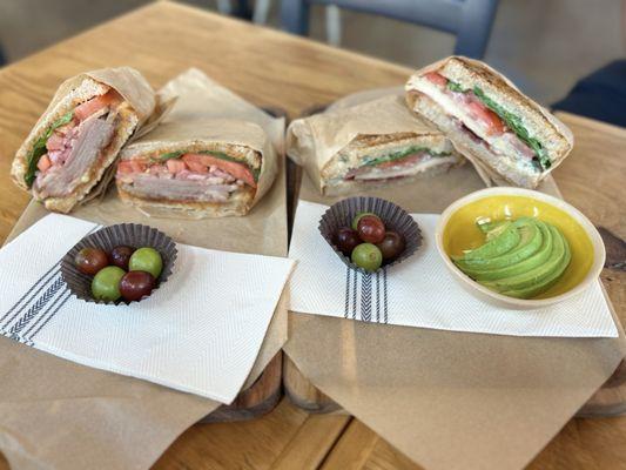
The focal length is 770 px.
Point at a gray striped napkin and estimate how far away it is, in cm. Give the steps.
Position in the image: (423, 293)
Edge pixels: (289, 255), (616, 333)
Size in the image = √((616 − 289)² + (333 − 255)²) = 336 px
Physical size ≈ 20.4 cm
Distance from the camera = focal length × physical size / size in the image = 770 × 20.4 / 336 = 46.7 cm
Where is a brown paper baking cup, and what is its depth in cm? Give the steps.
Position in the image: (110, 242)
Edge pixels: (61, 274), (169, 237)
Size in the image = √((169 − 61)² + (274 − 237)²) = 114 px
Physical size ≈ 7.3 cm
Distance from the camera = focal length × physical size / size in the image = 770 × 7.3 / 114 = 49.3 cm
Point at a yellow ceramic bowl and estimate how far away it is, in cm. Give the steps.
Position in the image: (517, 207)
Edge pixels: (439, 220), (604, 260)
Size in the image = √((604 − 439)² + (260 − 220)²) = 170 px
Physical size ≈ 10.9 cm
Distance from the camera = focal length × physical size / size in the image = 770 × 10.9 / 170 = 49.4 cm
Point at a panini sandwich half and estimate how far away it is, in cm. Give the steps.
Position in the image: (490, 120)
Edge pixels: (416, 72), (557, 165)
Size in the image = √((557 − 416)² + (165 − 72)²) = 169 px
Physical size ≈ 12.3 cm
Distance from the camera = focal length × physical size / size in the image = 770 × 12.3 / 169 = 56.0 cm
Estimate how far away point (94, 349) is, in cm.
43.3
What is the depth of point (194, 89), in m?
0.647
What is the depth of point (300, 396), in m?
0.421
